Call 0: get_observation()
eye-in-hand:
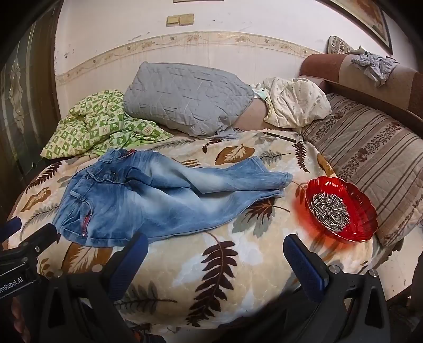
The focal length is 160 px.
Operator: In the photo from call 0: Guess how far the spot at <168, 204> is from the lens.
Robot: About 30.0 centimeters
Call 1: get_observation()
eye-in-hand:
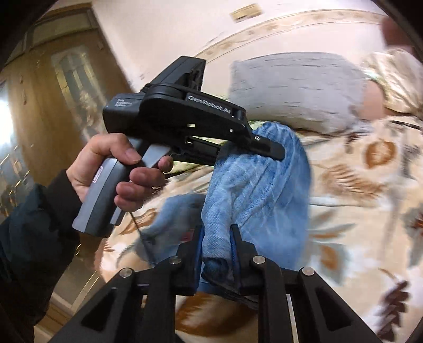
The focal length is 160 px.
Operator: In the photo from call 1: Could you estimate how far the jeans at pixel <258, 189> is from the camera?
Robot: About 14.0 centimeters
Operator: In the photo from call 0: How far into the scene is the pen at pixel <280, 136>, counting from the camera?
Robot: About 67.0 centimeters
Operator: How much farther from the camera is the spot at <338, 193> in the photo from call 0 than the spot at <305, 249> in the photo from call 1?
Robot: 14.0 centimeters
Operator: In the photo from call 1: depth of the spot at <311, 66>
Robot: About 39.9 centimeters
